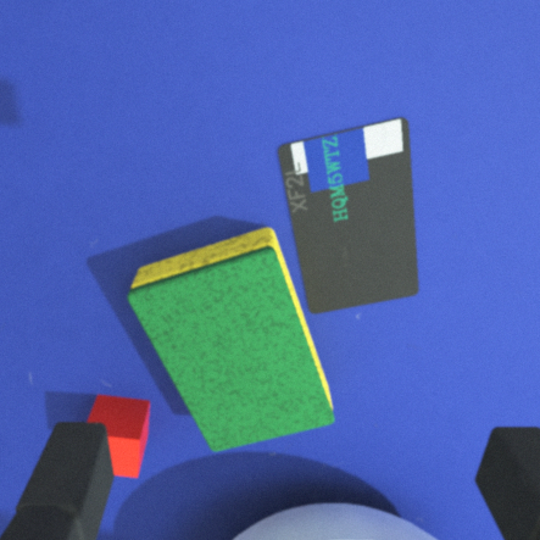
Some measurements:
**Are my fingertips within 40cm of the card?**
Yes.

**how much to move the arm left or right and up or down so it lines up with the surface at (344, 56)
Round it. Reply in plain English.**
To point right at the surface at (344, 56), I need to shift 3cm to the right and 6cm up.

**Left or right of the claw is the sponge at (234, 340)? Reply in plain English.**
Relative to the gripper, the sponge at (234, 340) is on the left.

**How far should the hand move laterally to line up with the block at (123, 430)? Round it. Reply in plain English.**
The arm's lateral step to align the jaws with the block at (123, 430) is 7cm to the left.

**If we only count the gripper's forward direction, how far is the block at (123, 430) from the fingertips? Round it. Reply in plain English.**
Along the gripper's pointing direction, the block at (123, 430) lies ahead of the fingertips by 13cm.

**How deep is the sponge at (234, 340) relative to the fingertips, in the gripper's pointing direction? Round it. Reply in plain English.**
Measured along the approach axis, the fingertips are short of the sponge at (234, 340) by 12cm.

